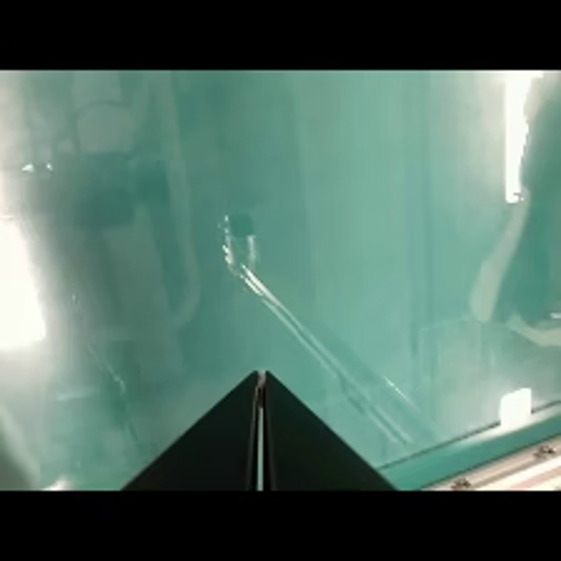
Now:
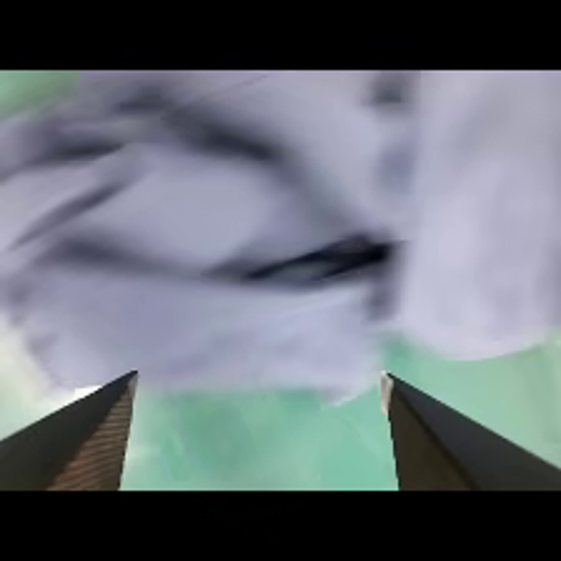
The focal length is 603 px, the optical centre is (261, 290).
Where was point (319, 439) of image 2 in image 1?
[371, 253]
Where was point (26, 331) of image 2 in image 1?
out of view
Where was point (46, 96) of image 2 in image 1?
out of view
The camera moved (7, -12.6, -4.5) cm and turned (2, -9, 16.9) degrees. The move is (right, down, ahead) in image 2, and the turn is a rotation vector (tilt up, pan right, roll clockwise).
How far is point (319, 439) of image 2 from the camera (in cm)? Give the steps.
In image 1: (371, 253)
Lens distortion: small
With the camera's turn undone = (371, 253) rotated by (-2, 9, -16.9) degrees = (458, 227)
Shift in y = 227 - 439 = -212 px
Pixels from centre = 227 - 290 = -63 px
Depth = (focal length * move down - pixels from centre * move ahead) / shift = (603 * (-12.6) - (-63) * (-4.5)) / (-212) = (-7597.8 - 283.5) / (-212) = -7881.3 / (-212) = 37.2 cm
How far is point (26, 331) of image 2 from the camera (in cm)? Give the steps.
In image 1: out of view, so can't triangulate
Depth: about 30.5 cm
